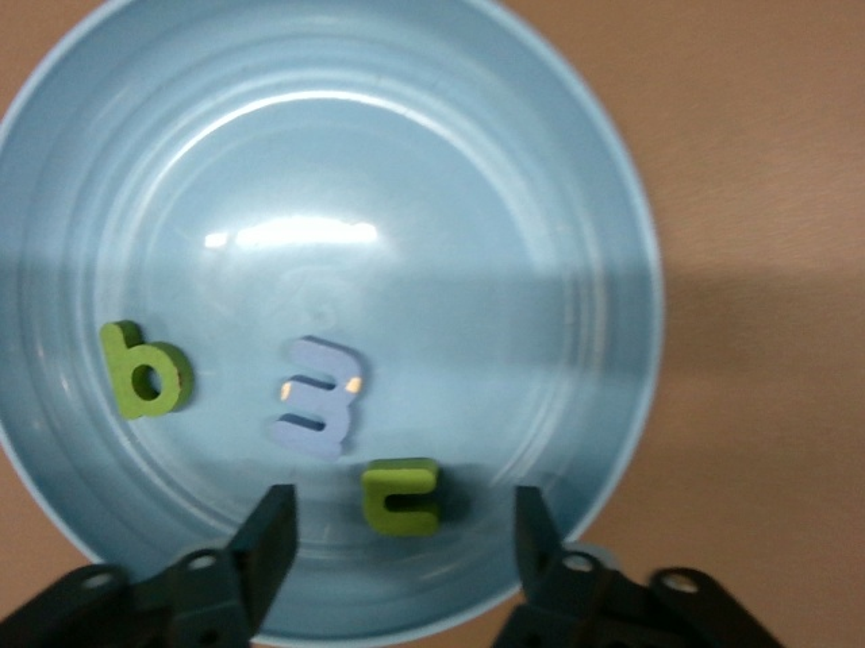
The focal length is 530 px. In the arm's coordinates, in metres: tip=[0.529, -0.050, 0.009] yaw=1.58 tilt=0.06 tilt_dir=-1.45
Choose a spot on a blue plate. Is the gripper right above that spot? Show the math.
Blue plate: at (385, 178)
Going straight down, the gripper lands at: (404, 524)
Error right in the image ≈ -0.003 m
Error up in the image ≈ 0.109 m
Image right, in the arm's axes = (cos(yaw), sin(yaw)) = (cos(1.58), sin(1.58)) = (-0.009, 1.000)
Image up, in the arm's axes = (-sin(yaw), cos(yaw)) = (-1.000, -0.009)
Move = error right × image right + error up × image up = -0.003 × (-0.009, 1.000) + 0.109 × (-1.000, -0.009) = (-0.109, -0.004) m
Target = tip + move = (0.529, -0.050) + (-0.109, -0.004) = (0.420, -0.054) m
Length of the move = √((-0.109)² + (-0.004)²) = 0.109 m
Lined up (within 0.02 m)? 0.109 ≥ 0.02, so no
